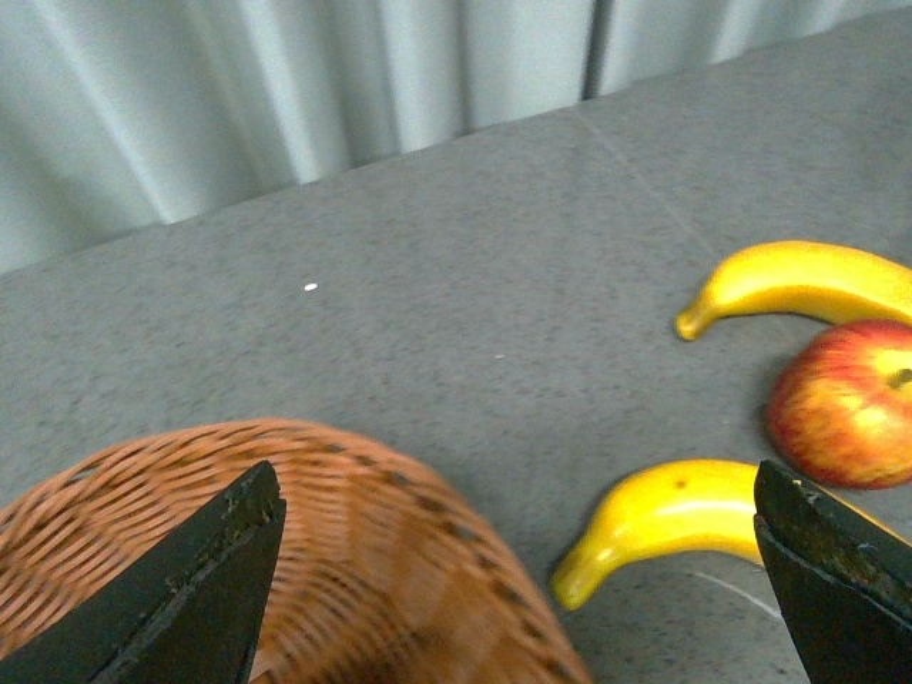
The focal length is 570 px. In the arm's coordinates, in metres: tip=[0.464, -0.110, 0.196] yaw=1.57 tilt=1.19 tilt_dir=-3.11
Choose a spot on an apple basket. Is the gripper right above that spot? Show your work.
Apple basket: pixel (396, 587)
Where the gripper would land: (498, 618)
Error right in the picture ≈ -0.041 m
Error up in the picture ≈ 0.021 m
Picture right, in the arm's axes = (cos(yaw), sin(yaw)) = (cos(1.57), sin(1.57)) = (0.001, 1.000)
Picture up, in the arm's axes = (-sin(yaw), cos(yaw)) = (-1.000, 0.001)
Move = error right × picture right + error up × picture up = -0.041 × (0.001, 1.000) + 0.021 × (-1.000, 0.001) = (-0.021, -0.041) m
Goal = tip + move = (0.464, -0.110) + (-0.021, -0.041) = (0.443, -0.151) m
Length of the move = √((-0.021)² + (-0.041)²) = 0.046 m
Lined up (within 0.02 m)? 0.046 ≥ 0.02, so no
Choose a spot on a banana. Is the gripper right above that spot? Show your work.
Banana: pixel (834, 284)
Where the gripper would land: (498, 618)
Error right in the picture ≈ 0.188 m
Error up in the picture ≈ 0.174 m
Picture right, in the arm's axes = (cos(yaw), sin(yaw)) = (cos(1.57), sin(1.57)) = (0.001, 1.000)
Picture up, in the arm's axes = (-sin(yaw), cos(yaw)) = (-1.000, 0.001)
Move = error right × picture right + error up × picture up = 0.188 × (0.001, 1.000) + 0.174 × (-1.000, 0.001) = (-0.174, 0.188) m
Goal = tip + move = (0.464, -0.110) + (-0.174, 0.188) = (0.290, 0.078) m
Length of the move = √((-0.174)² + 0.188²) = 0.256 m
Lined up (within 0.02 m)? 0.256 ≥ 0.02, so no
